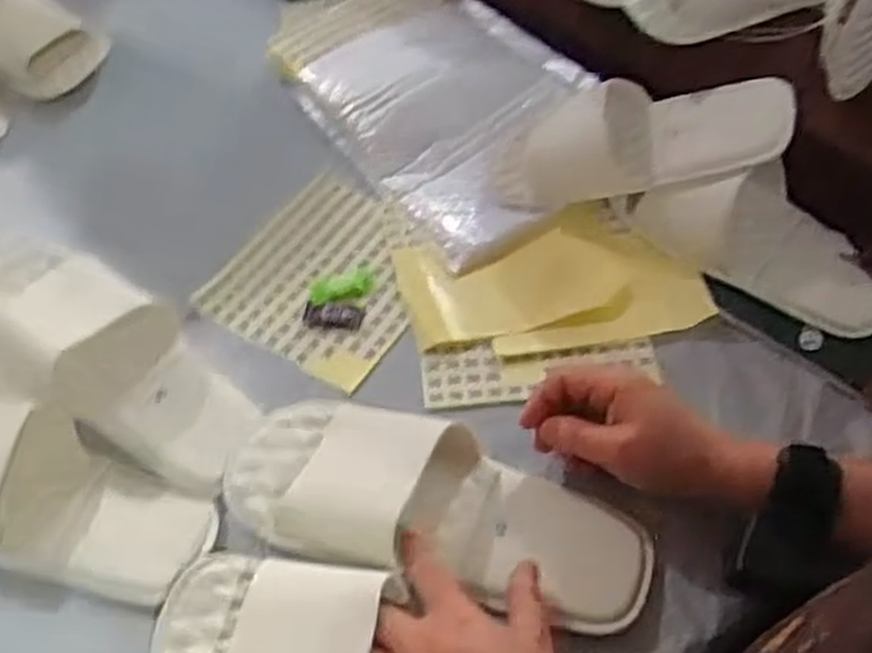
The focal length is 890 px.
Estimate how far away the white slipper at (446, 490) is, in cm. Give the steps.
Edges: (232, 453), (653, 570)
Actual size parallel to the image plane ≈ 27.6 cm
Apparent size = √((653 - 232)² + (570 - 453)²) = 437 px
Distance from the camera = focal length · actual size / apparent size = 890 · 27.6 / 437 = 56.2 cm
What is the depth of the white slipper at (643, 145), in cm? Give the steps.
Edges: (497, 163), (795, 100)
Actual size parallel to the image plane ≈ 24.1 cm
Apparent size = √((795 - 497)² + (163 - 100)²) = 305 px
Distance from the camera = focal length · actual size / apparent size = 890 · 24.1 / 305 = 70.3 cm
